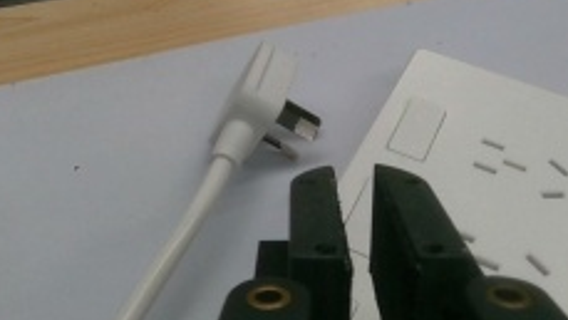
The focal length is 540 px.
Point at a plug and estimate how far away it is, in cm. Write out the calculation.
Location: (259, 107)
Opposite edges: (231, 94), (313, 135)
Size in the image = √((313 − 231)² + (135 − 94)²) = 92 px
Physical size ≈ 3.5 cm
Distance from the camera = focal length × physical size / size in the image = 540 × 3.5 / 92 = 20.5 cm
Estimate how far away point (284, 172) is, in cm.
21.0
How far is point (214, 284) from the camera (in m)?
0.178
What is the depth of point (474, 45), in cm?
27.2
